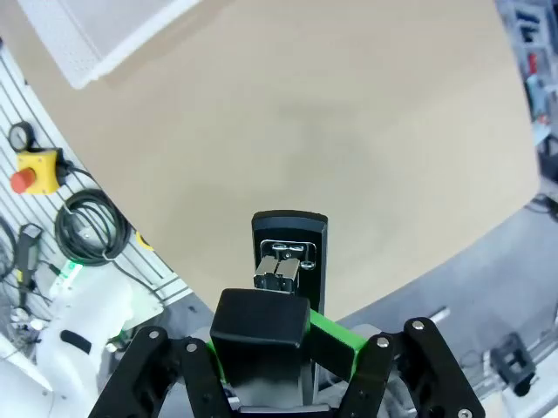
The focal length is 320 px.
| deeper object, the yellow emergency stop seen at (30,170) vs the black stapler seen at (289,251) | The yellow emergency stop. |
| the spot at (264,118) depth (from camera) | 35.6cm. |
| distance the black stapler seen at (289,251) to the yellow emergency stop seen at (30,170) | 52.4cm. |
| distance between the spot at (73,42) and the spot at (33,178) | 27.9cm. |
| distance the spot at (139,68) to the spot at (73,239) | 37.7cm. |
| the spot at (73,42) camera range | 26.0cm. |
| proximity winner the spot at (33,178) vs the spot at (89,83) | The spot at (89,83). |
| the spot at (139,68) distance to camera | 31.4cm. |
